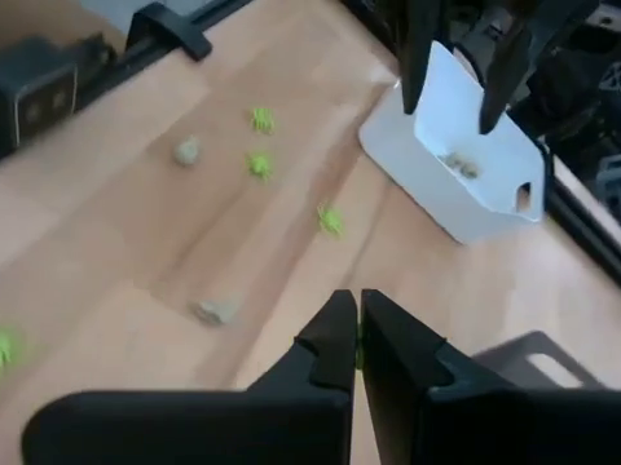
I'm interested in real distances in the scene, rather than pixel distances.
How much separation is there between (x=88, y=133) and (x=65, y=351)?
0.462ft

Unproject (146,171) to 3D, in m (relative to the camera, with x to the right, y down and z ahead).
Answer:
(-0.112, -0.042, 0.290)

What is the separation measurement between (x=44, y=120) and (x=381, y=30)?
17.45 inches

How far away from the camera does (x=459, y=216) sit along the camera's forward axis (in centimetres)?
43.4

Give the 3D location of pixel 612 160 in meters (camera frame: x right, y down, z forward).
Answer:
(1.532, -0.364, 2.106)

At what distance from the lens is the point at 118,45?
1.055 feet

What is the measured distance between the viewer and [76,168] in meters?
0.26

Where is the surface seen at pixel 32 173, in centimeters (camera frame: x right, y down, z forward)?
(-16.3, -3.5, 24.7)

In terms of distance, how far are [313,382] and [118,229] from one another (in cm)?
23.5

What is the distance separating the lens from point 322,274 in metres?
0.34

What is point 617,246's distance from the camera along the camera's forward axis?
67.7 cm

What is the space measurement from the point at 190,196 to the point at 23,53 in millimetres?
124

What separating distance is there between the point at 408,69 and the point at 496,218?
0.25 m

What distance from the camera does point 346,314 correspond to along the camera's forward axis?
0.289ft

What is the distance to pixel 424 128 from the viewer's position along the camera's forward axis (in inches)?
20.25

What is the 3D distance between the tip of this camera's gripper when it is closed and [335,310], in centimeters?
1.9

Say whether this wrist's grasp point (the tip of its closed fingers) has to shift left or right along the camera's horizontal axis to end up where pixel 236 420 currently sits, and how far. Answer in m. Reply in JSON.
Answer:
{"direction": "left", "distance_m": 0.018}

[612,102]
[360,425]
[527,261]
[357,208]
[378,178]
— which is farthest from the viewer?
[612,102]

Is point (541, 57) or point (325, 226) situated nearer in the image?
point (541, 57)

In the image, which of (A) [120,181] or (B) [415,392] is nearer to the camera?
(B) [415,392]

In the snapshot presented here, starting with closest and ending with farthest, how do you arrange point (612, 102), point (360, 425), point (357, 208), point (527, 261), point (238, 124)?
point (360, 425)
point (238, 124)
point (357, 208)
point (527, 261)
point (612, 102)

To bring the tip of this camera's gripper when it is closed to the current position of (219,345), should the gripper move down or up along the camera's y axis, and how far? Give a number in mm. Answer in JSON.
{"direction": "down", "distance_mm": 53}

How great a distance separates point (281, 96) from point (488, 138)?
0.848 ft

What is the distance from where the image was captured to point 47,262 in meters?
0.23

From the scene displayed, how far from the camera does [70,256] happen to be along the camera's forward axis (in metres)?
0.24

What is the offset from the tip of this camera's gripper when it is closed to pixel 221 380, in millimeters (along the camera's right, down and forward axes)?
(-66, 72, 150)

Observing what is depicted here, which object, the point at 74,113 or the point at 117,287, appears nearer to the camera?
the point at 117,287
